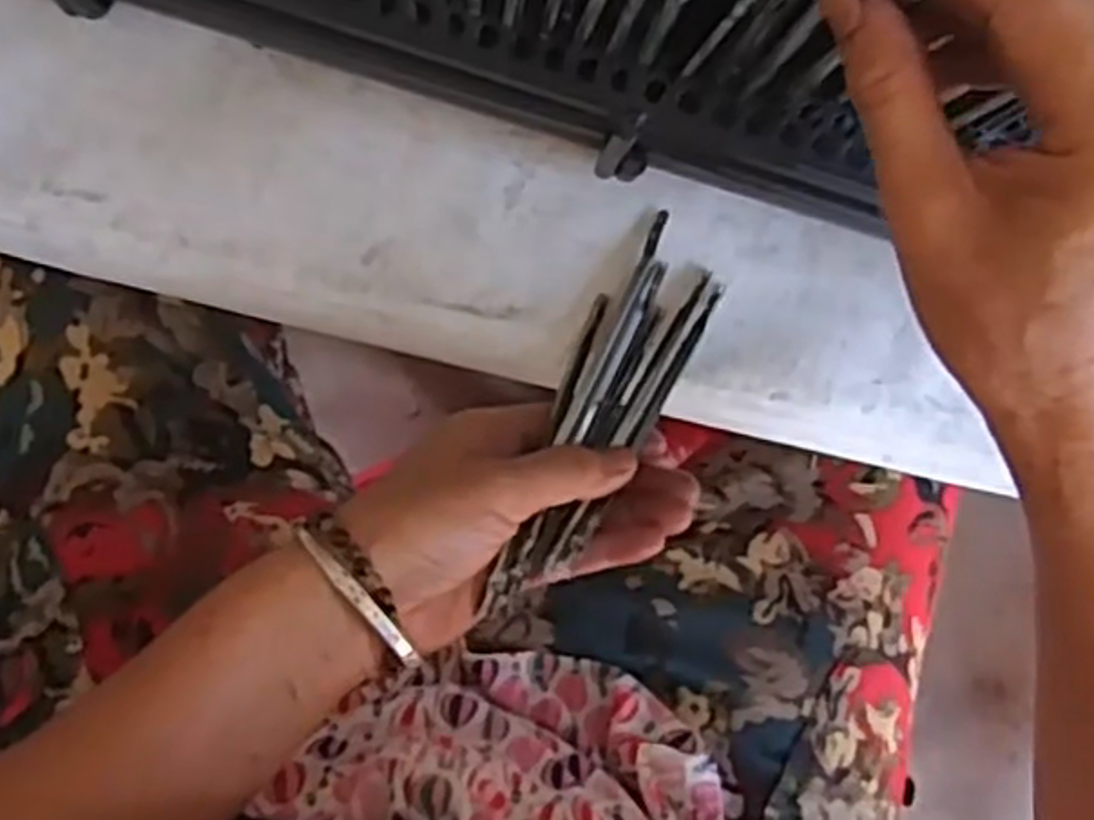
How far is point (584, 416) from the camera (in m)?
0.42
